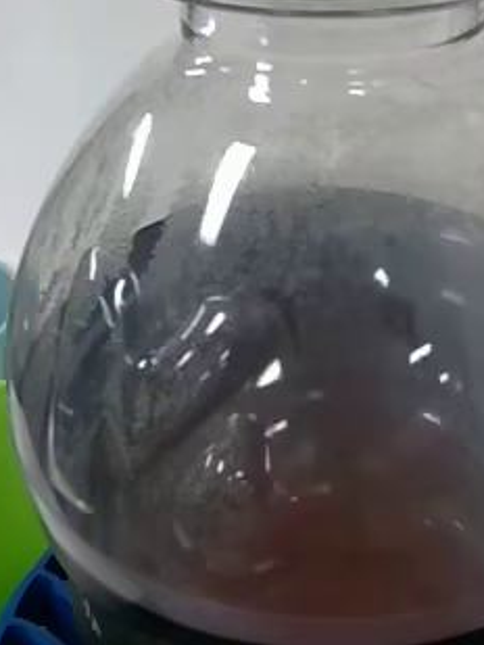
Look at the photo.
> Please compute the straight-line distance between pixel column 117, row 36 and pixel column 23, row 19. Measure in centimetres. No need to be exact. Spell it out.
thirteen centimetres
> Which has the lower depth value, pixel column 117, row 36 or pixel column 23, row 19?
pixel column 117, row 36
> Pixel column 3, row 157 to pixel column 3, row 489, how far? Measure in centimetres. No need to be exact. Spell it out.
forty-one centimetres
> how far away is pixel column 3, row 157 from the camera in this shot
Measure in centimetres. No need to be exact. Spell it out.
seventy-four centimetres
> How far is pixel column 3, row 489 from where the picture was taken? Measure in centimetres. No need to be exact. Spell it out.
forty-one centimetres
